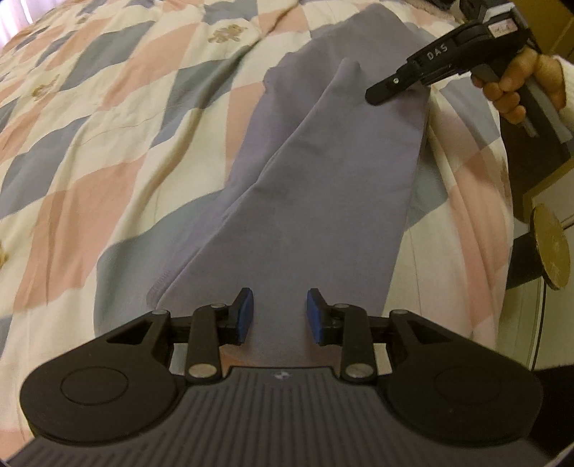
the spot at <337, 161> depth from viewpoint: 197 mm
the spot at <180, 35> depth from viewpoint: 318 mm
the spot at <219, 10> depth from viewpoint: 383 mm
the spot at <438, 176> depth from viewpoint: 252 mm
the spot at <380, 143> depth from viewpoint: 213 mm
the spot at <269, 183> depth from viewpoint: 179 mm
